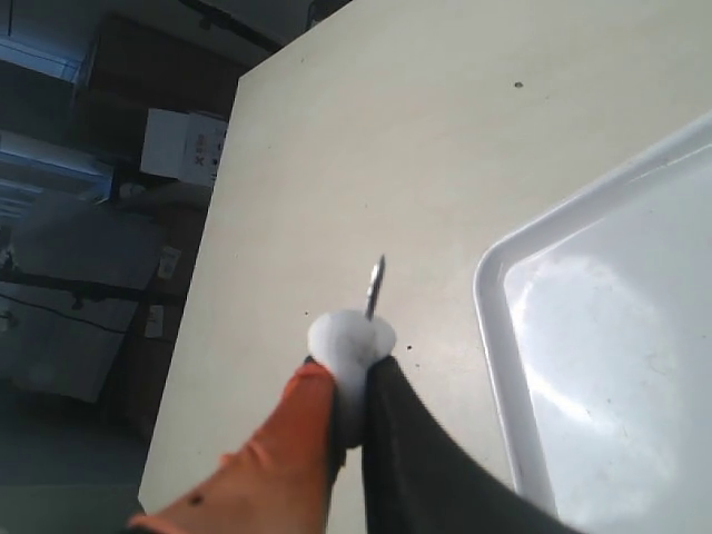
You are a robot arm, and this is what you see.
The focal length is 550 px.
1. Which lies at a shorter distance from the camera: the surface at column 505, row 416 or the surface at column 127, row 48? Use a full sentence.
In the comparison between the surface at column 505, row 416 and the surface at column 127, row 48, the closer to the camera is the surface at column 505, row 416.
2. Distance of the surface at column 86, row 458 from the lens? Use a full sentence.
The range from the camera to the surface at column 86, row 458 is 160.1 cm.
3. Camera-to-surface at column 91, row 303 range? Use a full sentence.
The distance between the lens and the surface at column 91, row 303 is 178.6 cm.
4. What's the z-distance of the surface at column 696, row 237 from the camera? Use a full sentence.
The scene depth at the surface at column 696, row 237 is 26.2 cm.
